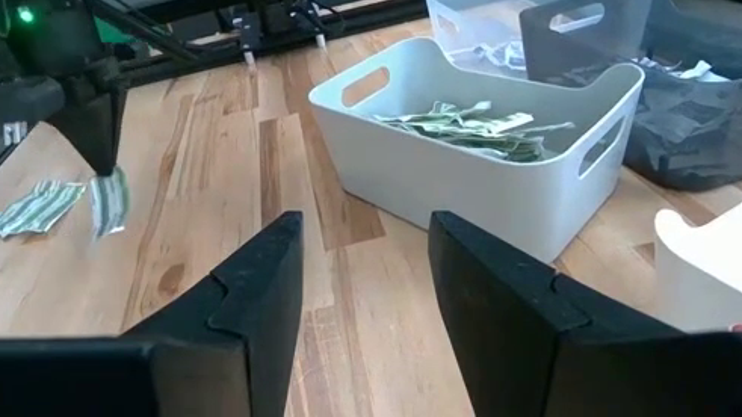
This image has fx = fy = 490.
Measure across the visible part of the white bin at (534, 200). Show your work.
Physical size: about 21.5 cm
Edges: (311, 92), (619, 171)
Size in the image = sqrt((619 - 311)^2 + (171 - 92)^2) = 318 px
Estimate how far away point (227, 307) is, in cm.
6.4
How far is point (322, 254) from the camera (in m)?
0.340
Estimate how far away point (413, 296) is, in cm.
29.2
